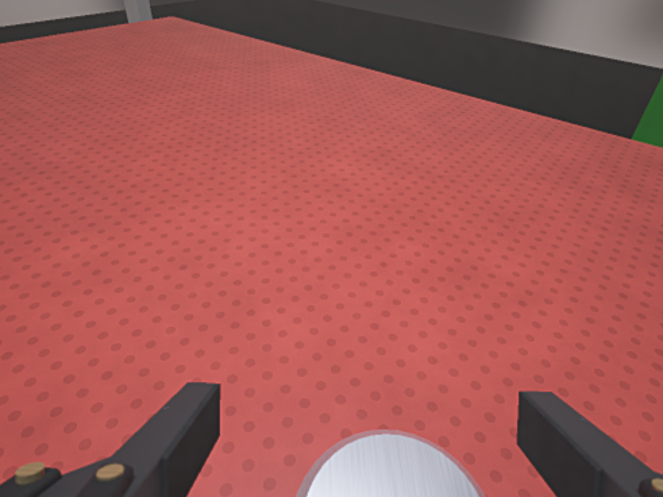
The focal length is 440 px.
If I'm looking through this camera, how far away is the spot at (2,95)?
70.0 centimetres

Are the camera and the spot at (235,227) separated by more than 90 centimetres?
nope

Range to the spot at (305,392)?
30.7 centimetres

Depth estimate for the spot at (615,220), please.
49.0 centimetres

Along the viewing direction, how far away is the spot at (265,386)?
31.0 centimetres

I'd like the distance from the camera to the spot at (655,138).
196.9 centimetres

